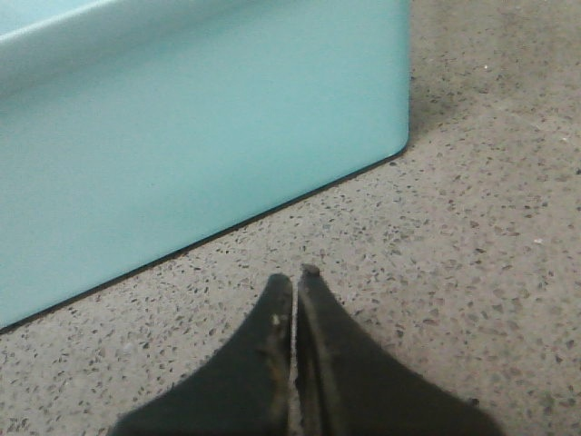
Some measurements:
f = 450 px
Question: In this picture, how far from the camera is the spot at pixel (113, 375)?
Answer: roughly 157 millimeters

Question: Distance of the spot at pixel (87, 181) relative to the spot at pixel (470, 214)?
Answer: roughly 142 millimeters

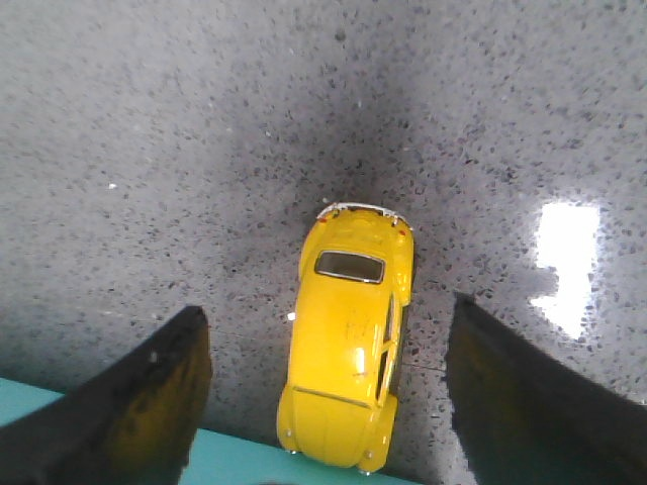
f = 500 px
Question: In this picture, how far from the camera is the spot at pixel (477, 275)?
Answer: roughly 203 millimeters

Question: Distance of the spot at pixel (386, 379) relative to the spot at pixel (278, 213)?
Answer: roughly 87 millimeters

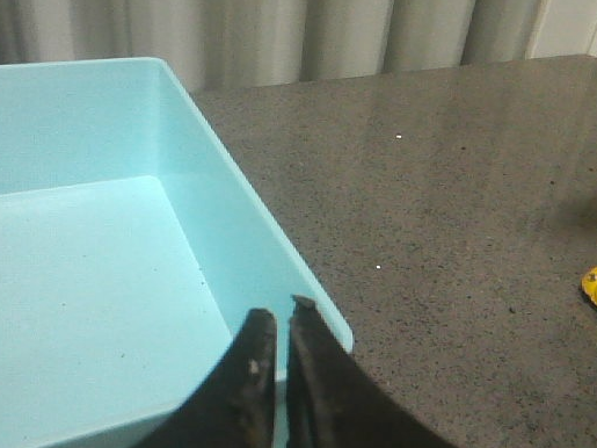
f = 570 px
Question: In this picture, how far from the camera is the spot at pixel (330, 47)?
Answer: roughly 703 millimeters

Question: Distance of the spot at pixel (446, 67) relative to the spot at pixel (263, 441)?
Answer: roughly 778 millimeters

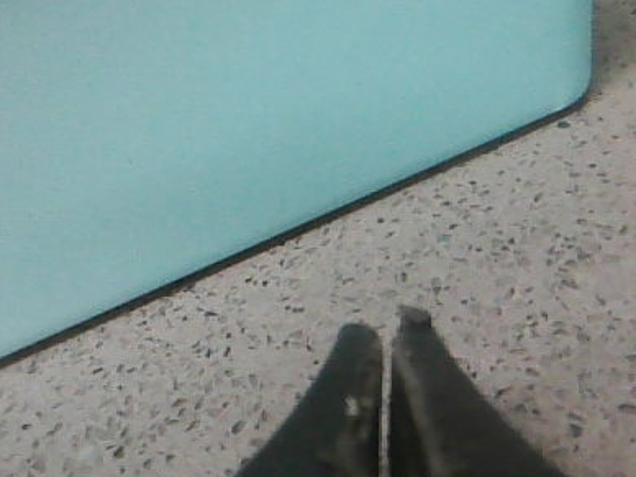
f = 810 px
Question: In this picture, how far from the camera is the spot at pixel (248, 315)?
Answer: roughly 187 millimeters

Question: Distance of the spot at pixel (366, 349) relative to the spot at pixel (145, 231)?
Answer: roughly 94 millimeters

